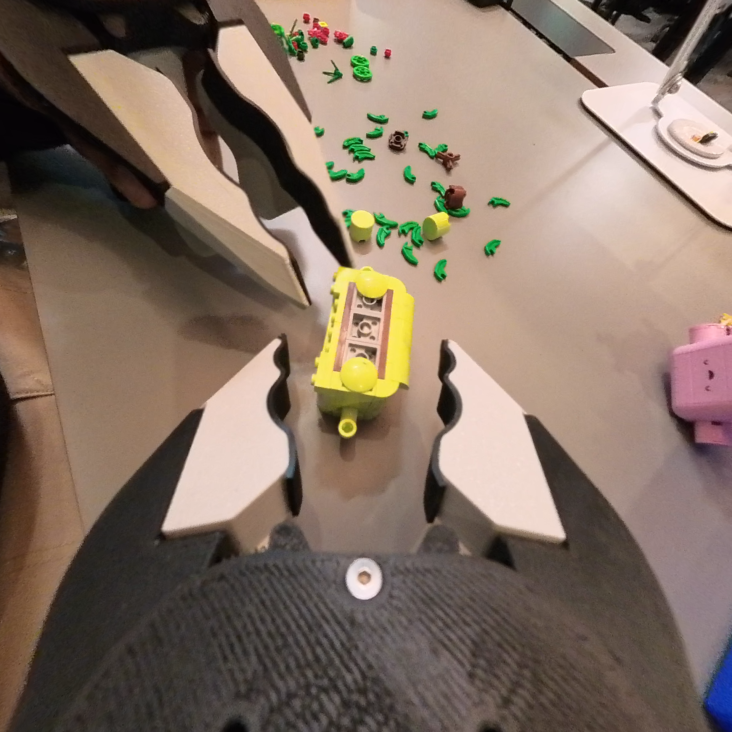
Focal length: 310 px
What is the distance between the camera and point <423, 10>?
15.2 inches or so.
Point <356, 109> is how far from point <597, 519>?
That's roughly 13.6 inches.
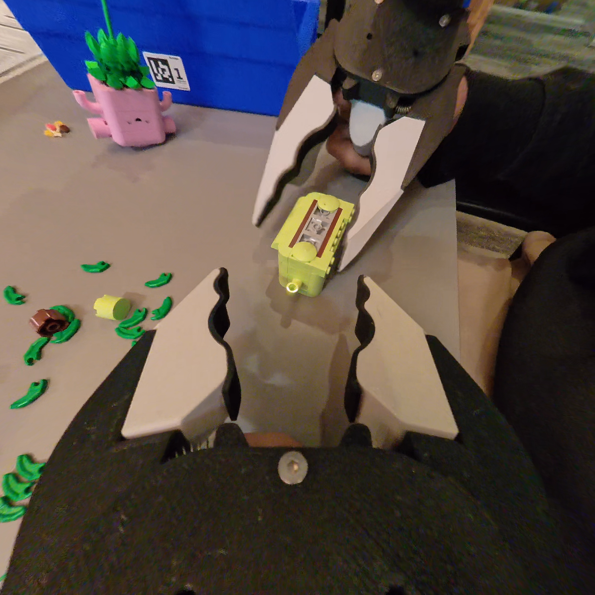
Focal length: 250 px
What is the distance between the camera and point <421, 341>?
3.4 inches or so.
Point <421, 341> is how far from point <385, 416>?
That's roughly 1.3 inches.
